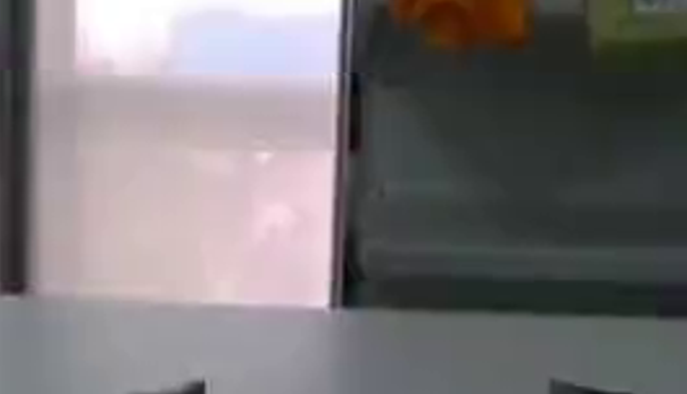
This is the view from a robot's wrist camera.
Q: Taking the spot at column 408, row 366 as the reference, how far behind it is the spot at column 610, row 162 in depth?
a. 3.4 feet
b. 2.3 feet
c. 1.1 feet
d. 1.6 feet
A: a. 3.4 feet
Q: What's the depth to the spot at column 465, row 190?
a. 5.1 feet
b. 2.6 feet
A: a. 5.1 feet
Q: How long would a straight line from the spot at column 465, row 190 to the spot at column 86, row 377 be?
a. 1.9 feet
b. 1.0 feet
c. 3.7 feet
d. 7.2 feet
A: c. 3.7 feet
